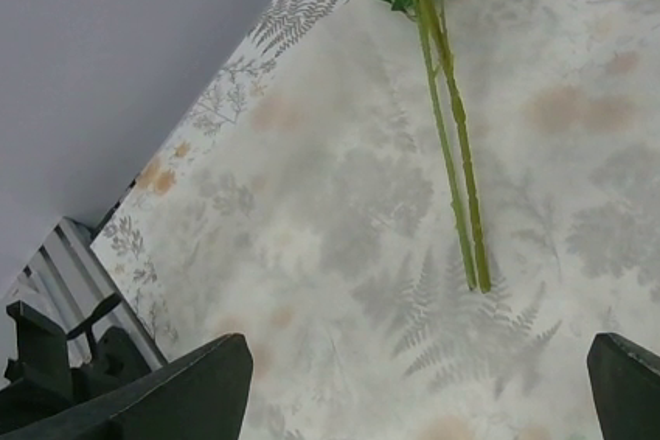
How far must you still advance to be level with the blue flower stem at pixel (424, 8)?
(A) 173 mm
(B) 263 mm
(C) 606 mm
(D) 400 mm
(D)
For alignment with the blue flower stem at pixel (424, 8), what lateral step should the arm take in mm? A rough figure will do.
right 5 mm
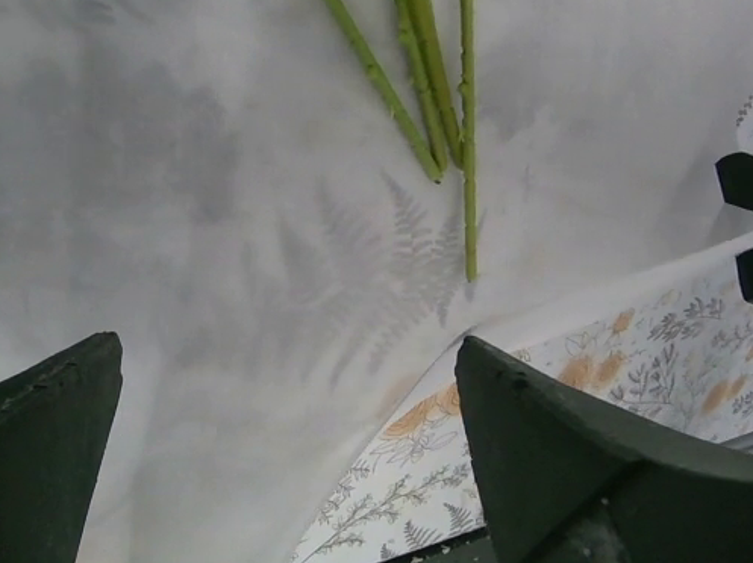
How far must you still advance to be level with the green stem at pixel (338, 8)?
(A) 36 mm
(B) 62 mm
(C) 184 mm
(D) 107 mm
(D)
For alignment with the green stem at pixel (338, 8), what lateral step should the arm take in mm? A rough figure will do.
right 16 mm
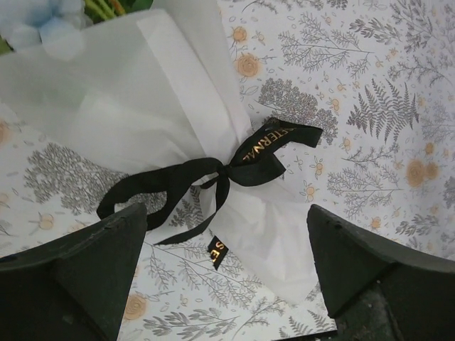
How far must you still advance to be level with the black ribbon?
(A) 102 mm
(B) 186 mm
(A)
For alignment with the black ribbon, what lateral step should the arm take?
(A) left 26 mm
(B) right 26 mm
(B)
